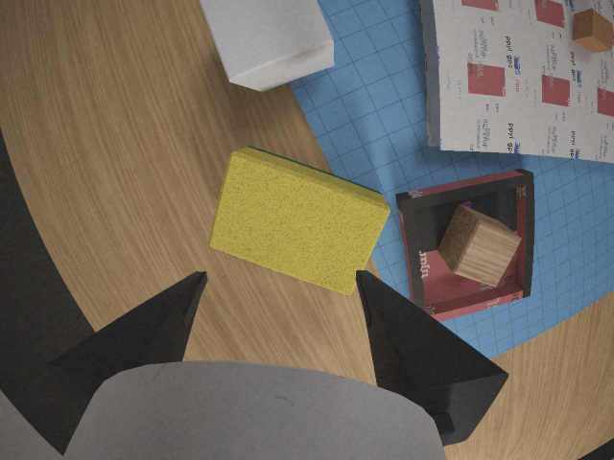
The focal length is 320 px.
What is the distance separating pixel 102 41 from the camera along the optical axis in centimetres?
17.2

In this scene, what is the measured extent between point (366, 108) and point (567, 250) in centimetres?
19.8

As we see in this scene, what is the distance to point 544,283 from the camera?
20.6 centimetres

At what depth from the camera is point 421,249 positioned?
203 mm

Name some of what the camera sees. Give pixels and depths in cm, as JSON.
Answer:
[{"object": "sponge", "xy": [296, 218], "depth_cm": 16.9}, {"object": "tray", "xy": [434, 226], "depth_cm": 19.6}, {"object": "book", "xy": [517, 79], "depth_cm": 13.7}, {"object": "block", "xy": [269, 39], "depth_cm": 11.1}]

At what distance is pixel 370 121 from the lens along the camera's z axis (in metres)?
0.180

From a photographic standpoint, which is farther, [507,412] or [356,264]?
[507,412]

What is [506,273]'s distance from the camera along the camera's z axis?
203mm

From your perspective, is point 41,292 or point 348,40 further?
point 41,292

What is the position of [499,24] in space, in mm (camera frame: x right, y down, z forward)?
(108, -115, 127)

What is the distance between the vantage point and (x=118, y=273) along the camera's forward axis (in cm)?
24.0

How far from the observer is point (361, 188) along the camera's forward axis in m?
0.182

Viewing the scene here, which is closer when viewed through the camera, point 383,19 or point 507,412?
point 383,19

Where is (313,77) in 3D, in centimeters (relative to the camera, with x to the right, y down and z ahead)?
(0.4, -9.2, 17.4)

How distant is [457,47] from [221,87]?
0.469ft

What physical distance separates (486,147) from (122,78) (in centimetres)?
24.5

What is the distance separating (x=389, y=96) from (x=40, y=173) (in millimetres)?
299

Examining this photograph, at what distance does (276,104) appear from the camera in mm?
184
